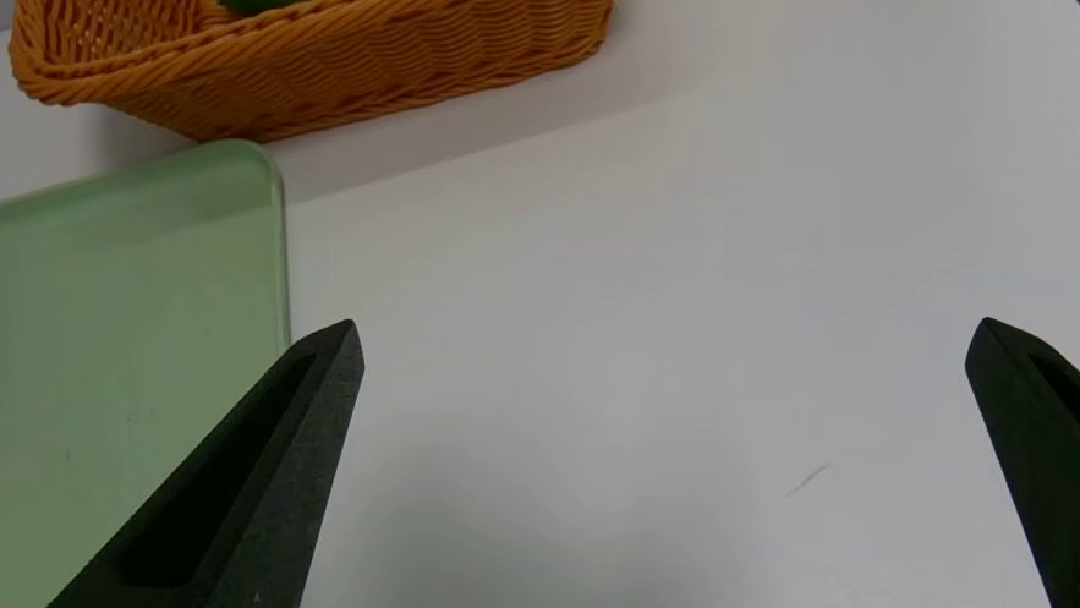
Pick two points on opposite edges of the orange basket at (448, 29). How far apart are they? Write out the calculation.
Actual size ≈ 26.7 cm
Edge pixels: (11, 37), (602, 37)
Apparent size = 602 - 11 = 591 px
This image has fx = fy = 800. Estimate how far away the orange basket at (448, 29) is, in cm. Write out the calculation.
Distance = focal length * actual size / apparent size = 800 * 26.7 / 591 = 36.1 cm
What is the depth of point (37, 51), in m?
0.342
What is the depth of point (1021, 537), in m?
0.279
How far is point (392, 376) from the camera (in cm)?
34.5
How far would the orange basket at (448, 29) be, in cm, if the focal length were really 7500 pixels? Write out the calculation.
Distance = focal length * actual size / apparent size = 7500 * 26.7 / 591 = 338.8 cm
